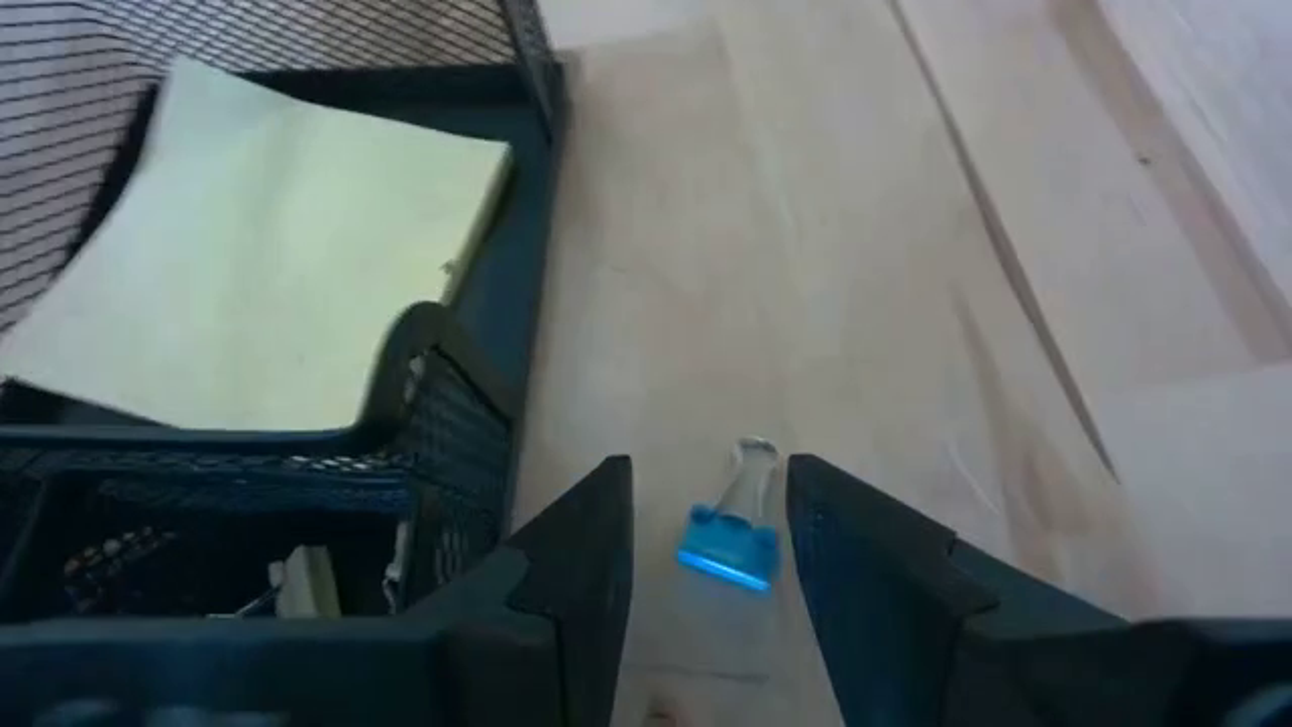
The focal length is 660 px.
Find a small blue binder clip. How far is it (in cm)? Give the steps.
Position in the image: (729, 548)
Endpoints: (722, 576), (767, 440)
Apparent size = √((767 - 722)² + (576 - 440)²) = 143 px
Actual size ≈ 2.5 cm
Distance from the camera = focal length × actual size / apparent size = 660 × 2.5 / 143 = 11.5 cm
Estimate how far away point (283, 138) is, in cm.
15.4
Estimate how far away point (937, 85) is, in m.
0.14
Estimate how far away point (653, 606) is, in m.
0.11
